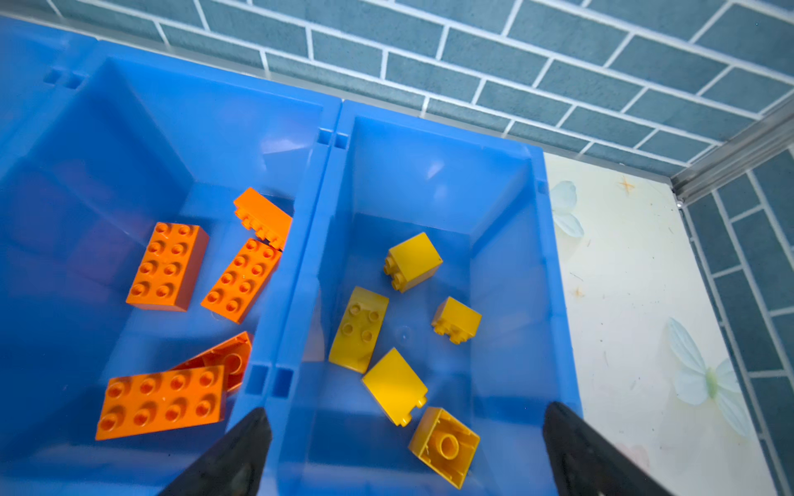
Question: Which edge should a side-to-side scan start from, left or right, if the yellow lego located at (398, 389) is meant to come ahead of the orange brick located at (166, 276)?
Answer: right

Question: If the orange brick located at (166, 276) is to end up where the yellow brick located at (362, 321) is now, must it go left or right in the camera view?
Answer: right

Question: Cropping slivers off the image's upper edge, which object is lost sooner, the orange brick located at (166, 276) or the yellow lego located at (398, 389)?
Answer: the orange brick

